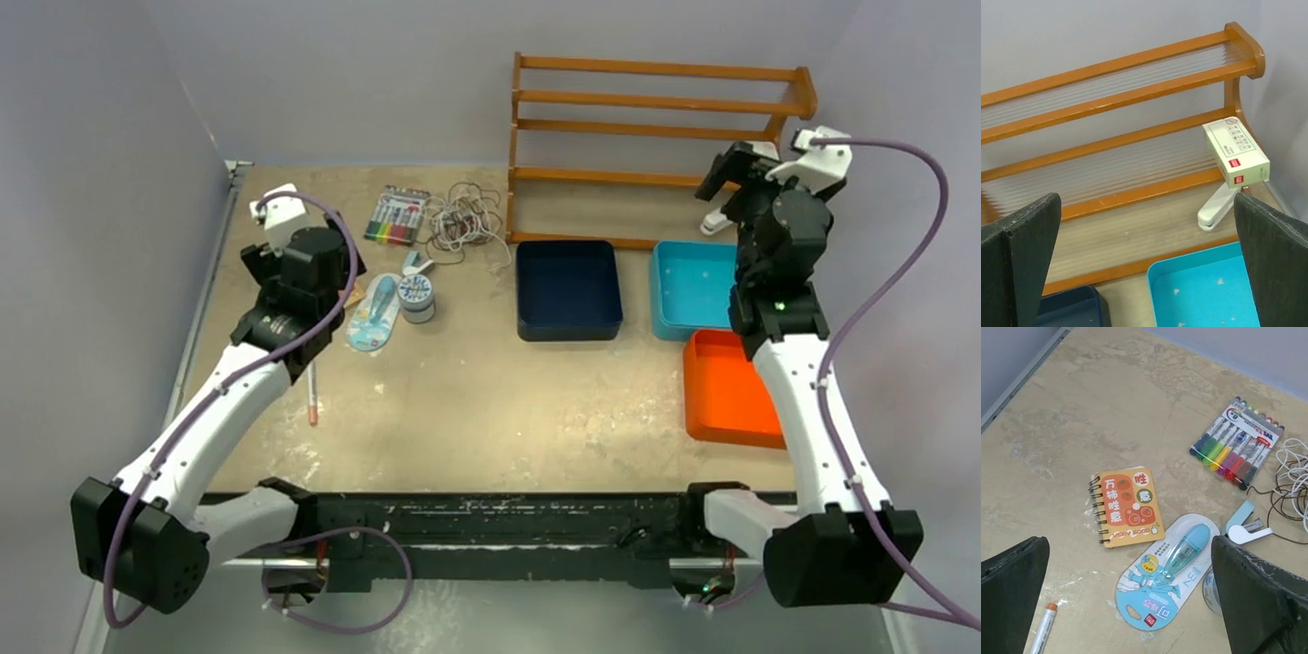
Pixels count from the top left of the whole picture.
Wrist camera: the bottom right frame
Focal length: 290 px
Grasp planning: width of the orange notebook @ (1126, 505)?
[a] 3.3 in
[b] 13.0 in
[c] 6.6 in
a
what is distance of the correction tape @ (1168, 571) to the camera
[a] 9.1 in
[b] 5.9 in
[c] 14.1 in
c
Verify: width of the marker pack @ (1237, 442) > 3 in?
[a] Yes
[b] No
a
